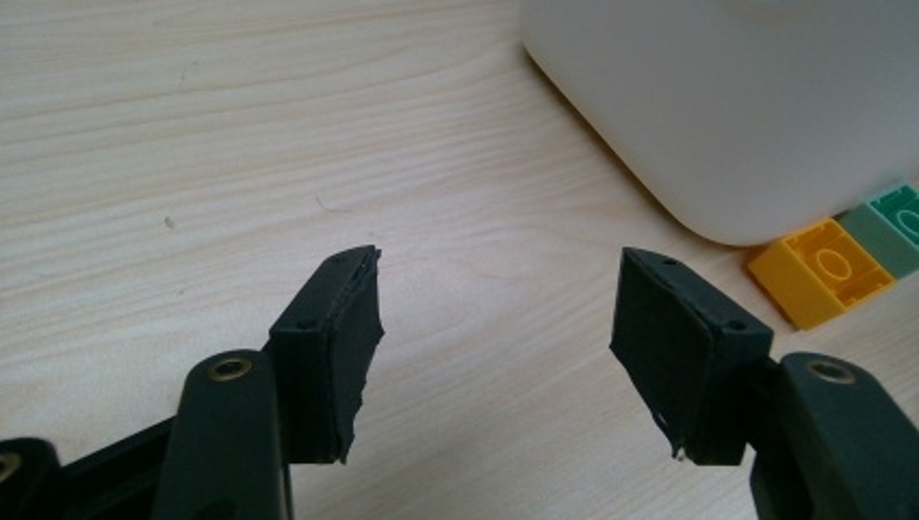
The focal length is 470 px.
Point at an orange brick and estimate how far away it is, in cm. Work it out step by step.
Location: (820, 269)
Endpoints: (781, 305), (856, 243)
Size in the image = sqrt((856 - 781)**2 + (305 - 243)**2) = 97 px
True size ~ 3.7 cm
Depth = focal length * true size / size in the image = 470 * 3.7 / 97 = 17.9 cm
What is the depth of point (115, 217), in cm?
16.1
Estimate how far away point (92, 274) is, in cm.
14.9
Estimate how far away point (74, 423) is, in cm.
12.6
